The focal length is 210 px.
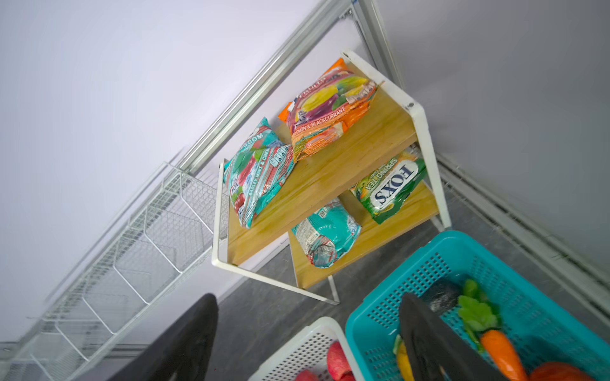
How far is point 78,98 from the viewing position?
0.335 metres

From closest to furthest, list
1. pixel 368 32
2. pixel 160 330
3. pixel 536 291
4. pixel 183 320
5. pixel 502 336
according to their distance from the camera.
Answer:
pixel 183 320, pixel 536 291, pixel 502 336, pixel 368 32, pixel 160 330

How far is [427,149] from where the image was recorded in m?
0.232

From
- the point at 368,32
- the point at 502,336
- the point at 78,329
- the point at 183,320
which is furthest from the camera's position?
the point at 78,329

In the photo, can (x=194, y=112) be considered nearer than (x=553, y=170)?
No

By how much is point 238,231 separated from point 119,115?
284 mm

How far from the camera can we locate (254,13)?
35.2 centimetres

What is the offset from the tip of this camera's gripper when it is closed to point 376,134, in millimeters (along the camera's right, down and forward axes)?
(78, -102, 147)

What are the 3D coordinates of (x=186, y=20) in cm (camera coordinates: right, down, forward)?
(-18.7, -23.4, 32.7)

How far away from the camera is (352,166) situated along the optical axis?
24.5 cm

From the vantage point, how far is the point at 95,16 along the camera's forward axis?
294 millimetres

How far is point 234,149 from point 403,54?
38.4 cm

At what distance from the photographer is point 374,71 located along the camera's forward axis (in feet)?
0.868

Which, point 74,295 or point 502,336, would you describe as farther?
point 74,295

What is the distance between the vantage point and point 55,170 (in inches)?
14.82

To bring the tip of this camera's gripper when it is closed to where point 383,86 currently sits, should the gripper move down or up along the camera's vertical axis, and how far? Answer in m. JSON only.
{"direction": "up", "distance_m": 0.154}

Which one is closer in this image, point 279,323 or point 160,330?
point 279,323

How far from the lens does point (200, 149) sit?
437 mm

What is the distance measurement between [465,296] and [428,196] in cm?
16.2

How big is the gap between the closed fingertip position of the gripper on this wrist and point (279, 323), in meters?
0.588

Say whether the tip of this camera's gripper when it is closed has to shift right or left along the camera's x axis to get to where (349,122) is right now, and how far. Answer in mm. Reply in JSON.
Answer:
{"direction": "right", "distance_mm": 50}

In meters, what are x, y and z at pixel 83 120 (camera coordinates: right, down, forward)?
(-0.371, -0.097, 0.352)

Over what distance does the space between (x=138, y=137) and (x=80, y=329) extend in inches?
25.32

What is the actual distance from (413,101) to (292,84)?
0.287 meters

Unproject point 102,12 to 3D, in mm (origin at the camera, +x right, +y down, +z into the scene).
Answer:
(-284, -221, 294)

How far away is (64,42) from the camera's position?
0.298 meters

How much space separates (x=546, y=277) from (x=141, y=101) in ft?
2.396
